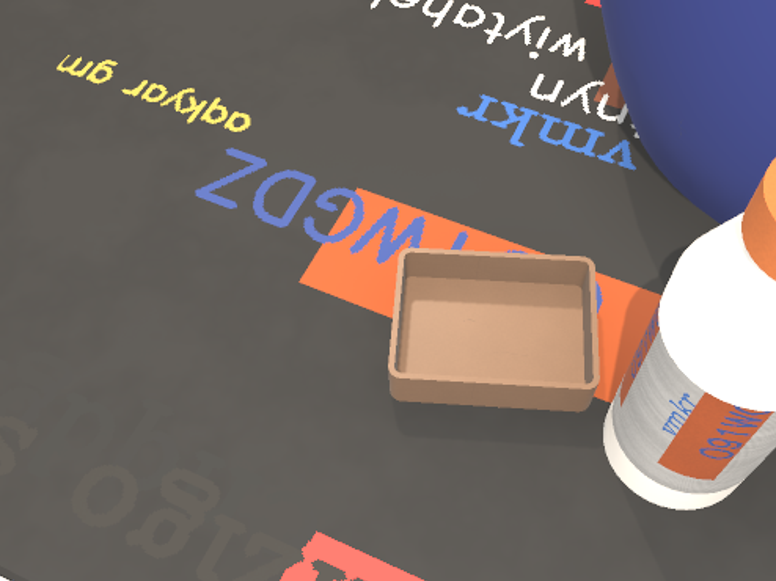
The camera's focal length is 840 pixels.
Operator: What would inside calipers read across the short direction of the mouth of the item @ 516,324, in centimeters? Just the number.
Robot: 4.7
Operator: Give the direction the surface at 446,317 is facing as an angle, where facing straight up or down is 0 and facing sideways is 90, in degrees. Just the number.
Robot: 0
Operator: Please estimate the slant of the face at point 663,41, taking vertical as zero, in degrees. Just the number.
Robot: 9
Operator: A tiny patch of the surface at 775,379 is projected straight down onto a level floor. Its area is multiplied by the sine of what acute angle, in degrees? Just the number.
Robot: 21
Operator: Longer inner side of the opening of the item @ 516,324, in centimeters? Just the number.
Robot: 6.3
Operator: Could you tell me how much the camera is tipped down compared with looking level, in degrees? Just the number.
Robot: 57
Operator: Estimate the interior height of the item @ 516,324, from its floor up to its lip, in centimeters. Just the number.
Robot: 1.5
